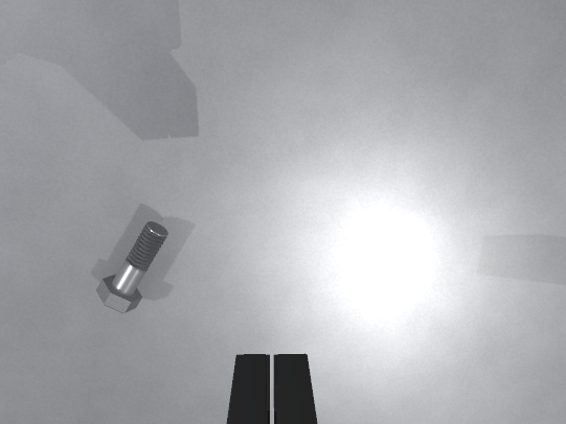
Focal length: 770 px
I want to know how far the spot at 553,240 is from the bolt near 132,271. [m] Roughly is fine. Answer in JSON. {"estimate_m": 0.14}
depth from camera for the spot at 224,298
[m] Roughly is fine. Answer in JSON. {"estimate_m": 0.26}
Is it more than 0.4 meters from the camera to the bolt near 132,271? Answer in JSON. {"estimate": false}
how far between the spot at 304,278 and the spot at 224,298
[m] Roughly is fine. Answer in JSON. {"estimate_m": 0.03}
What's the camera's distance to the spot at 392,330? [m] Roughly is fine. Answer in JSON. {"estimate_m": 0.28}
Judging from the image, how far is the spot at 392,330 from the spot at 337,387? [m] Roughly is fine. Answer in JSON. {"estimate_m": 0.03}
